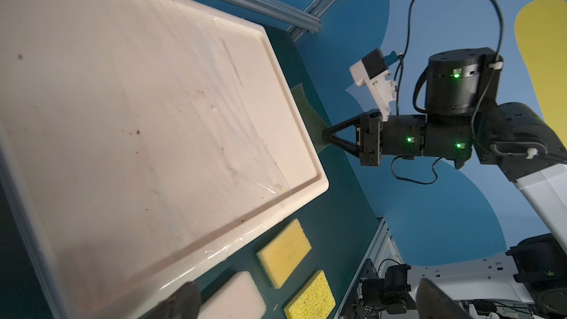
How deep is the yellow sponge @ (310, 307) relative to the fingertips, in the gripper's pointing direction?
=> ~7.5 inches.
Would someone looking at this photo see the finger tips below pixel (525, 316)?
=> No.
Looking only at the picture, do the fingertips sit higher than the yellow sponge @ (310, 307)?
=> Yes.
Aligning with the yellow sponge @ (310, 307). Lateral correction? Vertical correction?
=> 0.2 inches right / 13.5 inches down.
